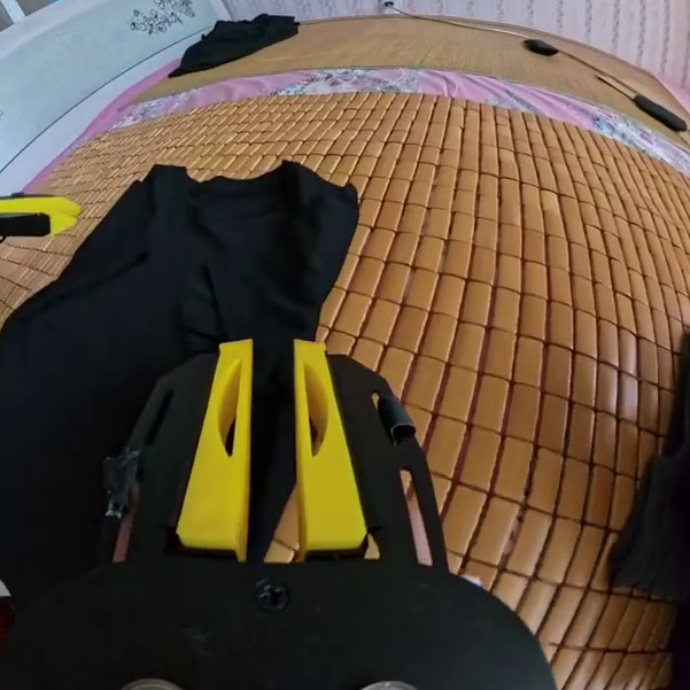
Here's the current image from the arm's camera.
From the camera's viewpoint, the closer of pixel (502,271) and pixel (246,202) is pixel (502,271).
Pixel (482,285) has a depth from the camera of 0.27m.
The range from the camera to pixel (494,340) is 0.25m.
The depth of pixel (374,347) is 0.26m.
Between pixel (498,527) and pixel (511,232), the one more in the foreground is pixel (498,527).
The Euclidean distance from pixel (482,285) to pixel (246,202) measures 0.27m.
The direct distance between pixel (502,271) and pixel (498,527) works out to 0.20m.
